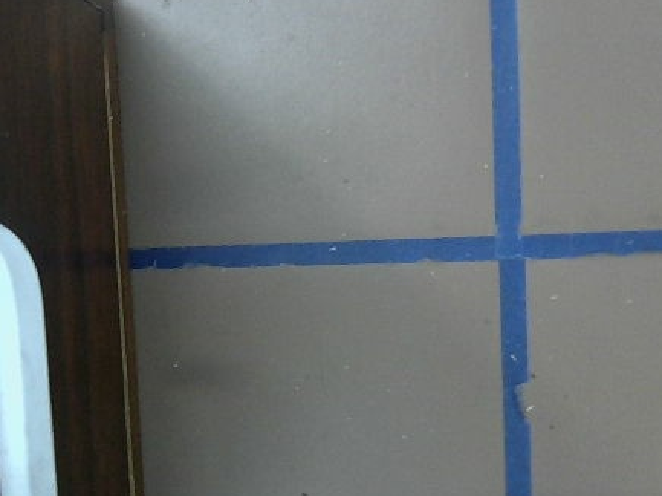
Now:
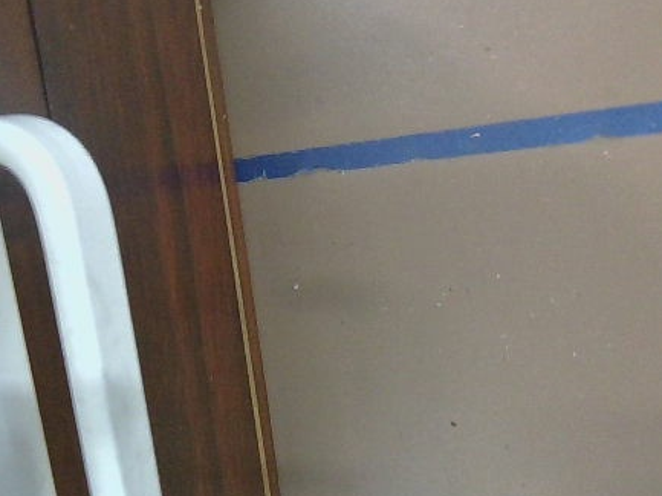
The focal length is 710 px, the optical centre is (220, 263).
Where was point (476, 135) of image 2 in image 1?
[333, 249]
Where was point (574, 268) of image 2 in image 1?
[405, 364]
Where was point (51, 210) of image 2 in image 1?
out of view
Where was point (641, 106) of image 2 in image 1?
[458, 238]
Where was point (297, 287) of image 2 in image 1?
[176, 366]
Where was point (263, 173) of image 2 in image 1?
[154, 264]
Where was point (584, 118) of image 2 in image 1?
[416, 243]
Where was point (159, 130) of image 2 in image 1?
[69, 222]
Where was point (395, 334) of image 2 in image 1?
[258, 413]
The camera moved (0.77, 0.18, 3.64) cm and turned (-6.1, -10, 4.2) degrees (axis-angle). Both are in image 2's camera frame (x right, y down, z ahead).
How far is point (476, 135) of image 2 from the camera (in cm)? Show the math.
In image 1: (333, 249)
Lens distortion: small
With the camera's turn undone = (333, 249) rotated by (6.1, 10, -4.2) degrees = (462, 157)
Parallax in y = 157 - 135 = 22 px
Pixels from centre = 157 - 263 = -106 px
Depth = (focal length * move down - pixels from centre * move ahead) / parallax = (710 * 0.18 - (-106) * 3.64) / 22 = (127.8 - (-385.84)) / 22 = 513.64 / 22 = 23.3 cm
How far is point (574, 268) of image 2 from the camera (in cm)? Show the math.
In image 1: (405, 364)
Lens distortion: small
With the camera's turn undone = (405, 364) rotated by (6.1, 10, -4.2) degrees = (547, 272)
Parallax in x = 547 - 574 = -27 px
Pixels from centre = 547 - 220 = 327 px
Depth = (focal length * move right - pixels from centre * move ahead) / parallax = (710 * 0.77 - 327 * 3.64) / (-27) = (546.7 - 1190.28) / (-27) = -643.58 / (-27) = 23.8 cm
